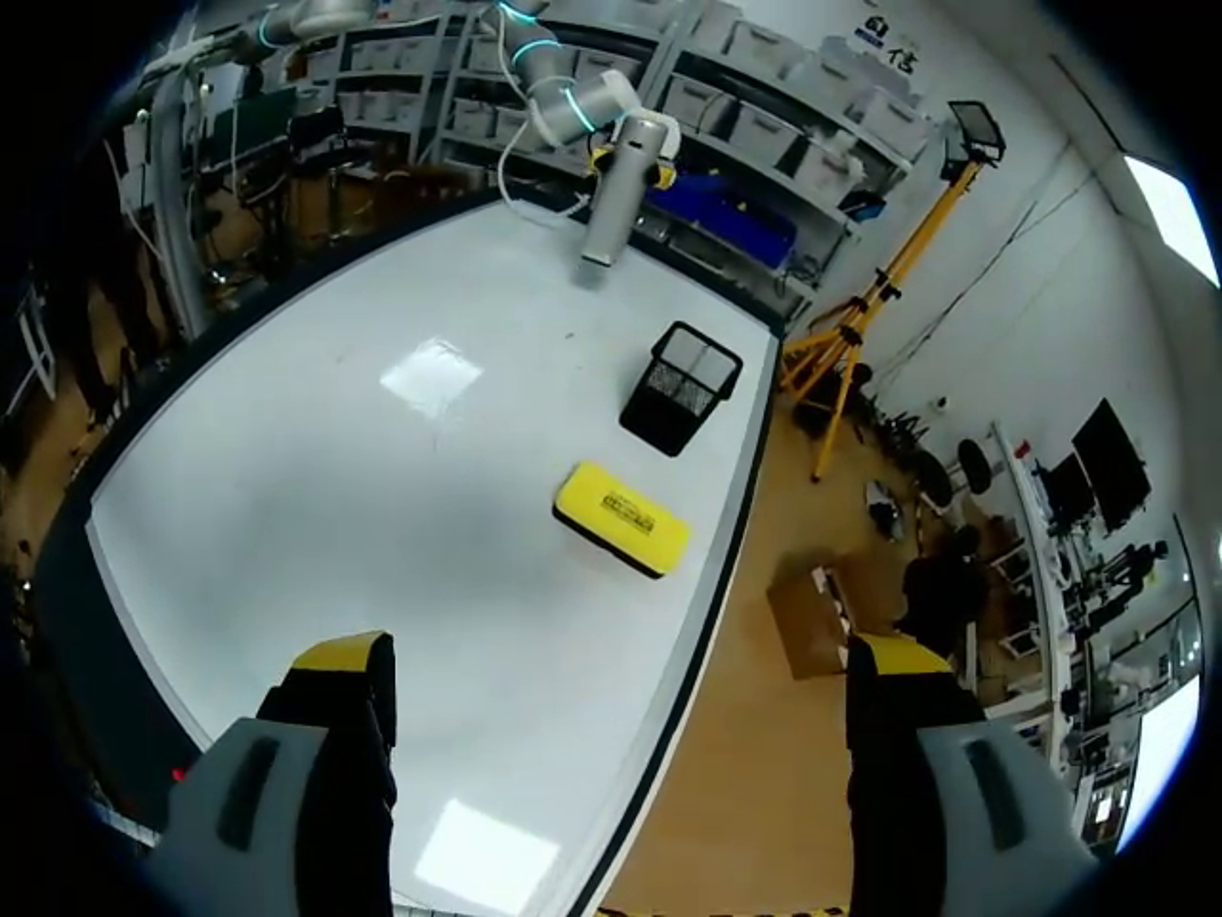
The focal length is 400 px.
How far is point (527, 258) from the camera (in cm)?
53.4
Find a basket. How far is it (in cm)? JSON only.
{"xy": [690, 377], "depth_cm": 33.4}
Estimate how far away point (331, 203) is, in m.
1.241
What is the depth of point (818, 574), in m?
1.118
